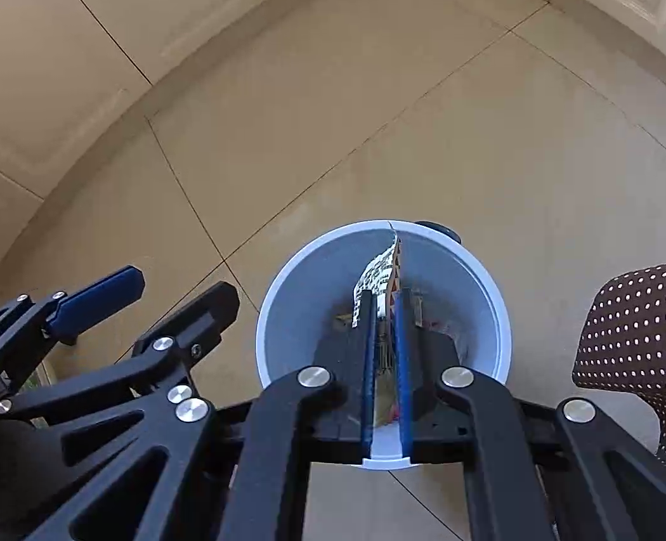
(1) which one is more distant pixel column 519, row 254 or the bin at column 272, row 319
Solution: pixel column 519, row 254
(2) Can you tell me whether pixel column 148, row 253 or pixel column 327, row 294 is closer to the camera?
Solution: pixel column 327, row 294
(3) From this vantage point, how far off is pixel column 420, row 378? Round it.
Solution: around 8 centimetres
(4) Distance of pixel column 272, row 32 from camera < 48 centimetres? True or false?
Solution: false
